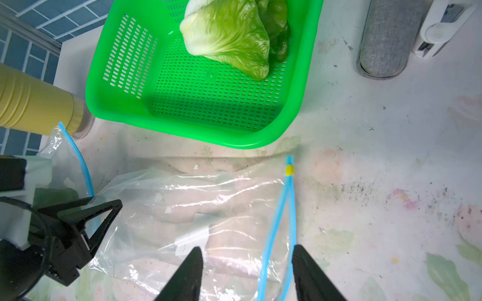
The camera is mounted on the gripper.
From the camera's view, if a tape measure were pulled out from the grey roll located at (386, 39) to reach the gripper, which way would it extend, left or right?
Left.
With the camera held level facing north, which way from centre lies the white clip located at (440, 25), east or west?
East.
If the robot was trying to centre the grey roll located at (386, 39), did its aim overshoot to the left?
Yes.
